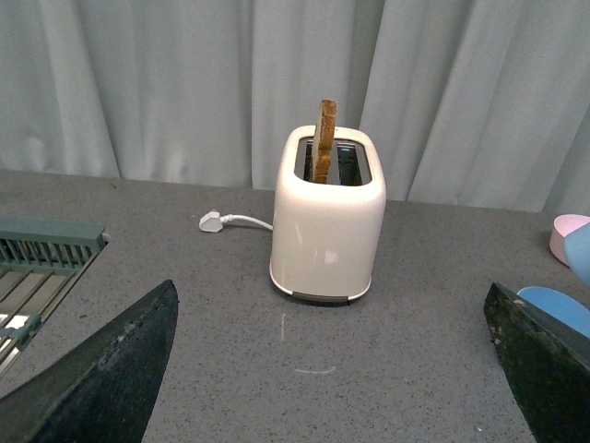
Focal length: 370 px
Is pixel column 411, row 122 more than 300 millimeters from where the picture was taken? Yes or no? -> Yes
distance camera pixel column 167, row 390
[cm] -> 36.5 centimeters
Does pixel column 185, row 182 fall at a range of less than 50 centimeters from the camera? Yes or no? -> No
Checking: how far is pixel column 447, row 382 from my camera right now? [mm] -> 392 millimeters
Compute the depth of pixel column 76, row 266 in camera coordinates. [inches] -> 23.3 inches
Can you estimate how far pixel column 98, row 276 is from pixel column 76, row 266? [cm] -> 12.5 centimeters
